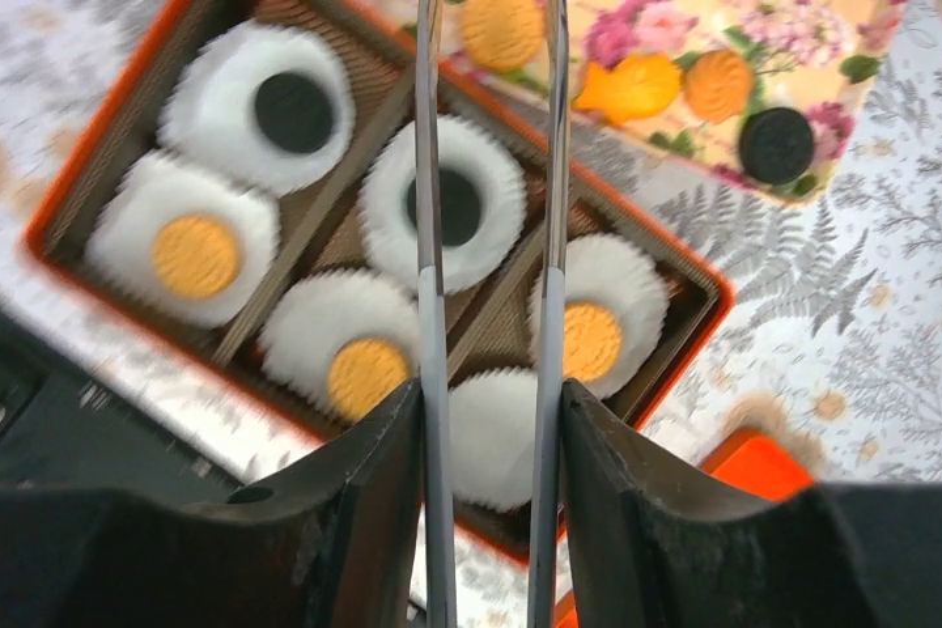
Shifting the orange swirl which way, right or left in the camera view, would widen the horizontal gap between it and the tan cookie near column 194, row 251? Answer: Right
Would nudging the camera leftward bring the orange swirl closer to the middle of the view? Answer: No
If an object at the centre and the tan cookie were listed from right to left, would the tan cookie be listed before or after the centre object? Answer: After
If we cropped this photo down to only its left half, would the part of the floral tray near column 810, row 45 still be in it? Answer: No
